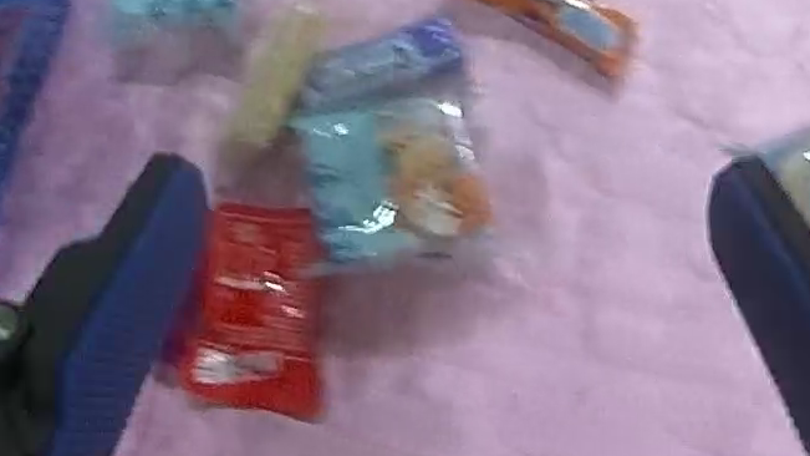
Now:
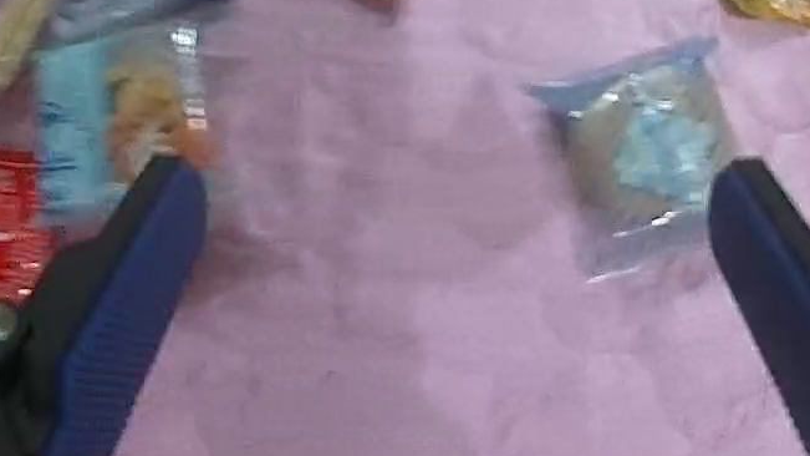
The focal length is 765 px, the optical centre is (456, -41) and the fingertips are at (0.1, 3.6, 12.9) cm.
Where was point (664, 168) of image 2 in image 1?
out of view
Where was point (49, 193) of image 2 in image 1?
[331, 245]
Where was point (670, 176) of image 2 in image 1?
out of view
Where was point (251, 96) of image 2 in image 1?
[497, 160]
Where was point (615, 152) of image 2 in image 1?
out of view
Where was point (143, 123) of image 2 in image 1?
[422, 184]
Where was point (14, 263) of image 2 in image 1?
[275, 309]
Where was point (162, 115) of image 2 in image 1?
[438, 176]
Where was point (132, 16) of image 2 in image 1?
[385, 89]
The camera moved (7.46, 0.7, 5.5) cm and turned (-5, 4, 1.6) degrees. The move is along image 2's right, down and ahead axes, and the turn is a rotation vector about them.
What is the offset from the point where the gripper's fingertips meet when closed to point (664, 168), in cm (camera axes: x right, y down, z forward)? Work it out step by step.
Match in image 1: out of view, so can't triangulate
Depth ≈ 23.0 cm
Right of the camera ≈ 6.6 cm
Down from the camera ≈ 6.6 cm
From the fingertips = (right, down, depth) − fingertips = (6.6, 6.6, 23.0) − (0.1, 3.6, 12.9) = (6.5, 3.0, 10.1) cm
Would the fingertips close on that exact spot? no
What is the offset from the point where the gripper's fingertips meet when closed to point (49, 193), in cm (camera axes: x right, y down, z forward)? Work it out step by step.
Match in image 1: (331, 245)
Lens distortion: too large to triangulate
Depth ≈ 22.5 cm
Right of the camera ≈ -13.9 cm
Down from the camera ≈ 8.0 cm
From the fingertips = (right, down, depth) − fingertips = (-13.9, 8.0, 22.5) − (0.1, 3.6, 12.9) = (-14.0, 4.4, 9.6) cm
Would the fingertips close on that exact spot? no
